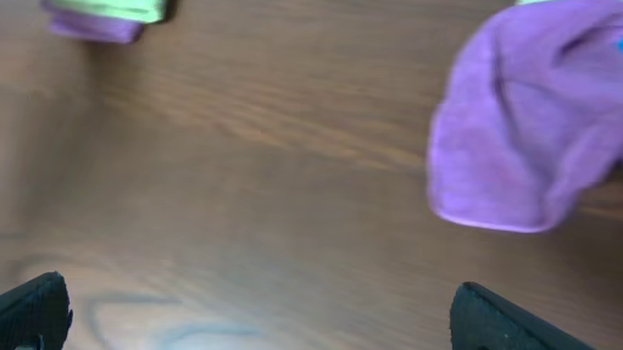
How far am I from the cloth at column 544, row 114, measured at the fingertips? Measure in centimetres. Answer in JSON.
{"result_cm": 37.8}
